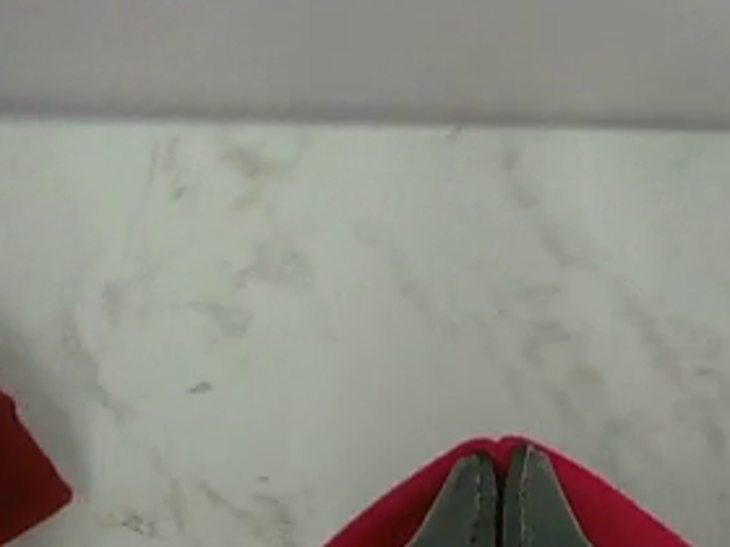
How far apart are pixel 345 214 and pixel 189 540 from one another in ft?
0.693

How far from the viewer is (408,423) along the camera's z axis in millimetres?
576

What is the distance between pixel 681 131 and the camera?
678mm

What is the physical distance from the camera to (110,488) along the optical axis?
549 mm

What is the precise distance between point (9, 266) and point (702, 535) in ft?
1.373

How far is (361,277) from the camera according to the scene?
0.612 meters

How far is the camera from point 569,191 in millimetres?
650

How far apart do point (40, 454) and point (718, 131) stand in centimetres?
47.0

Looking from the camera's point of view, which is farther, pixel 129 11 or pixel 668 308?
pixel 668 308

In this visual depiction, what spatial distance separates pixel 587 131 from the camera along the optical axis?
671 mm

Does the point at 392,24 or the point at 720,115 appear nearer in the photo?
the point at 392,24

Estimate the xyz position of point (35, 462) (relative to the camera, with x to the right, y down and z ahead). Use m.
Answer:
(-0.153, 0.090, 0.500)

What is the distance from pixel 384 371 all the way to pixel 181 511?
0.134 metres

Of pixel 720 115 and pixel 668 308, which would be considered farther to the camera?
pixel 720 115

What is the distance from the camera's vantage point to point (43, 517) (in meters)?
0.502

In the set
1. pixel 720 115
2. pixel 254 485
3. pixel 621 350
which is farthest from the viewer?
pixel 720 115

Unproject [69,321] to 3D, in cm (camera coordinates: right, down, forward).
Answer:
(-16.0, 2.8, 58.6)

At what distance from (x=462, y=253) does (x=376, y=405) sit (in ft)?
0.363

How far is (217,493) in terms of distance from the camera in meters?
0.551

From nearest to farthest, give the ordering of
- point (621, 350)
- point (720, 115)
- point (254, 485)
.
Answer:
point (254, 485) < point (621, 350) < point (720, 115)

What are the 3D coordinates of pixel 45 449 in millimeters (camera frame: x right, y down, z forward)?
(-164, 93, 555)

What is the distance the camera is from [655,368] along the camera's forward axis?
23.70 inches

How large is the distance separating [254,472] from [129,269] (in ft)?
0.454
